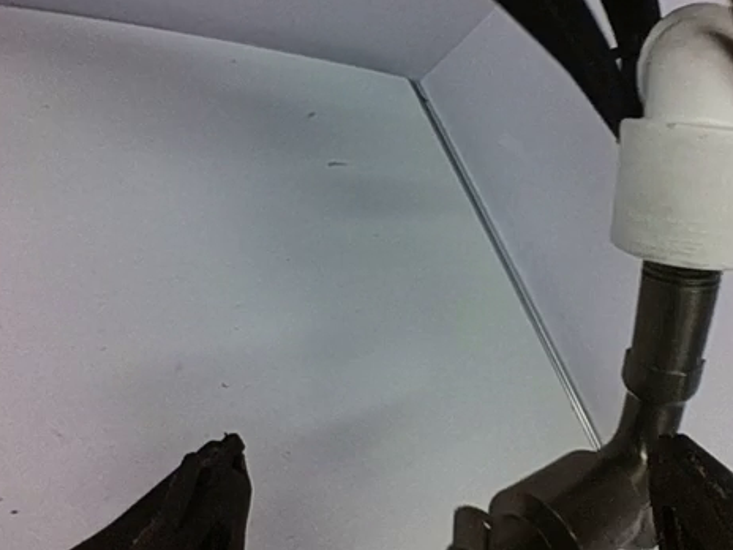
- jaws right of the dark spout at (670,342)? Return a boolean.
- False
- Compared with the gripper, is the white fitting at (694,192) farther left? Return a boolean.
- False
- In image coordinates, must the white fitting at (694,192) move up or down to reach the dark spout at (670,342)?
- Down
